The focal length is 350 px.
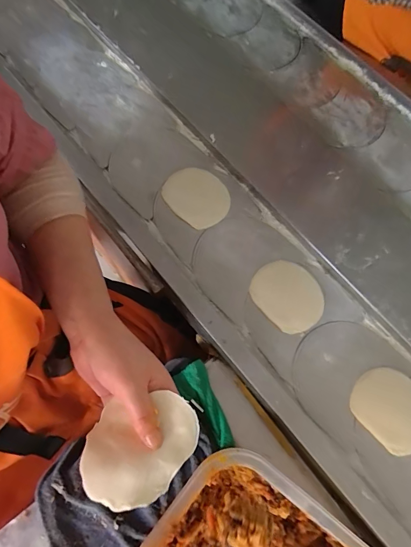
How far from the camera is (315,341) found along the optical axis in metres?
0.45

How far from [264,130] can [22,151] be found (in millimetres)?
370

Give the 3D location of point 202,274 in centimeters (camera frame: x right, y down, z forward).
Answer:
(-0.4, 0.1, 48.1)

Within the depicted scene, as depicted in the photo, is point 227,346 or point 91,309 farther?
point 227,346

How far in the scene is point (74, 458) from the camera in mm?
450

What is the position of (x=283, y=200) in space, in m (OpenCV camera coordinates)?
(0.112, -0.105, 0.504)

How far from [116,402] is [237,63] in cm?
58.0

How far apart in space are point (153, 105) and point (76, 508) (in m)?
0.57

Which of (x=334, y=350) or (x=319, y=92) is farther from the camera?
(x=319, y=92)

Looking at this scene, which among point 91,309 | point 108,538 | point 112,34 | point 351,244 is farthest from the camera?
point 112,34

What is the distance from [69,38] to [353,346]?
0.67m

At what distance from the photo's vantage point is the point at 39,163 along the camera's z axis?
36.3cm

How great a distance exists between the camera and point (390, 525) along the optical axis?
0.38 metres

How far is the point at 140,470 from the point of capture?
29.3 centimetres

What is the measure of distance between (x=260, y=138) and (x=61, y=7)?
0.44 m

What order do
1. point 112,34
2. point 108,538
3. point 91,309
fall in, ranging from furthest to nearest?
point 112,34
point 108,538
point 91,309

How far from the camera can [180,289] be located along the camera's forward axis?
1.510ft

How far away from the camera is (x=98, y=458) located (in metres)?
0.30

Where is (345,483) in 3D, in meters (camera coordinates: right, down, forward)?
(0.158, 0.237, 0.396)

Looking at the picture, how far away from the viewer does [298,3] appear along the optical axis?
64.5cm

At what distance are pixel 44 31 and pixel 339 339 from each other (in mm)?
691

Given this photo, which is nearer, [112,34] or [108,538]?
[108,538]

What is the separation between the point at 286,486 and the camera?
318mm
